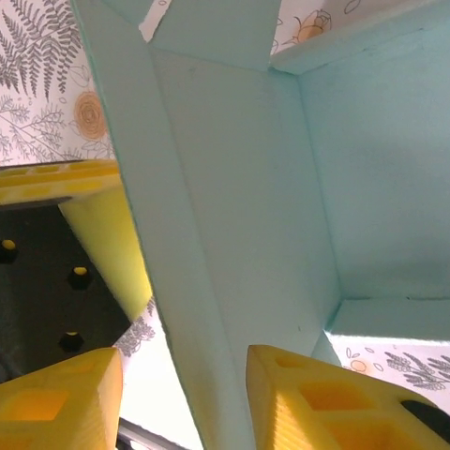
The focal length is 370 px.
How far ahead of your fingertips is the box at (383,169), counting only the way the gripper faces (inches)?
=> 4.9in.
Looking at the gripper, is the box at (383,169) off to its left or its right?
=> Right.
